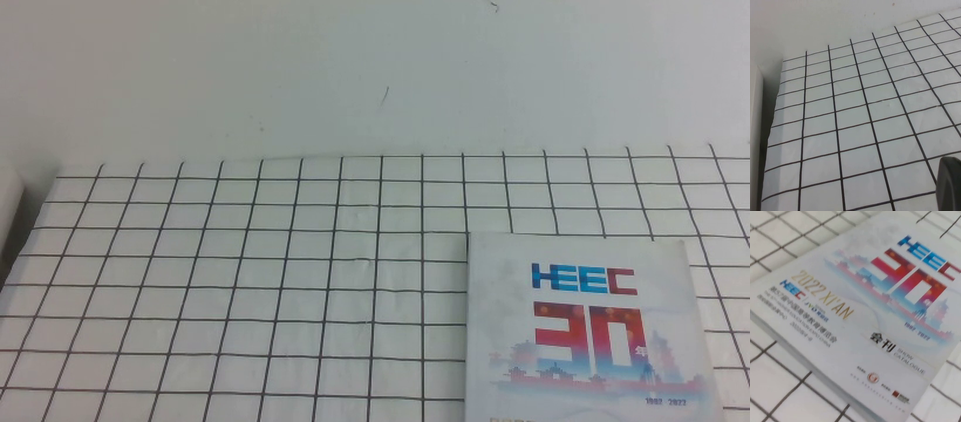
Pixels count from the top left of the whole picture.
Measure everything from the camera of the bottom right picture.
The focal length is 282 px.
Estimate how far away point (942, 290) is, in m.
0.377
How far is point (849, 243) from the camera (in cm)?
38.2
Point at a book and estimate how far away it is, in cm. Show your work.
Location: (869, 310)
Edges: (802, 256), (948, 356)
Apparent size = √((948 - 802)² + (356 - 256)²) = 177 px
Physical size ≈ 20.8 cm
Distance from the camera = focal length × physical size / apparent size = 282 × 20.8 / 177 = 33.1 cm
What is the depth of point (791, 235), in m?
0.374
